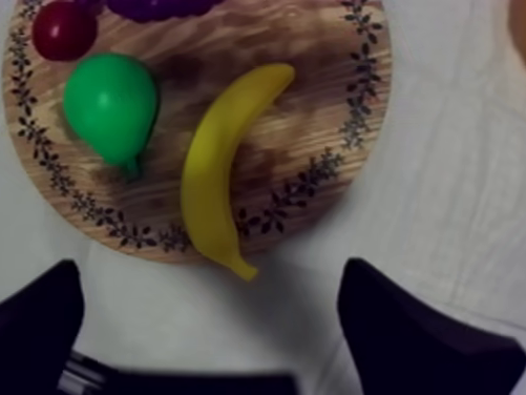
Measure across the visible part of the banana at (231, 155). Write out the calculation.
True span: about 12.6 cm
Endpoints: (212, 259), (248, 72)
Apparent span = sqrt((248 - 212)^2 + (259 - 72)^2) = 190 px
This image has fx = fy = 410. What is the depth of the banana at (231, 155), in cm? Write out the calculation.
Depth = focal length * true span / apparent span = 410 * 12.6 / 190 = 27.2 cm
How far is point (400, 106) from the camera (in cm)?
27.8
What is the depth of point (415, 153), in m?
0.282
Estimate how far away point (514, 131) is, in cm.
27.0
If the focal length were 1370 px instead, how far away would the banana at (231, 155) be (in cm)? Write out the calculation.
Depth = focal length * true span / apparent span = 1370 * 12.6 / 190 = 90.9 cm
